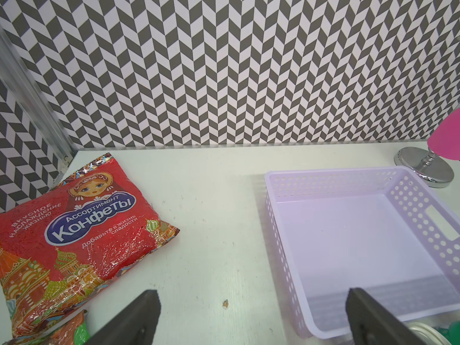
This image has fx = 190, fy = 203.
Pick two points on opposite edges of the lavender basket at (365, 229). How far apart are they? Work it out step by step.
True size ≈ 34.1 cm
Edge pixels: (277, 259), (459, 219)
Apparent size = sqrt((459 - 277)^2 + (259 - 219)^2) = 186 px
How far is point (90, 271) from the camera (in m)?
0.285
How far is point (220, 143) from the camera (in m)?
0.582
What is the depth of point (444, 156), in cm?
44.2
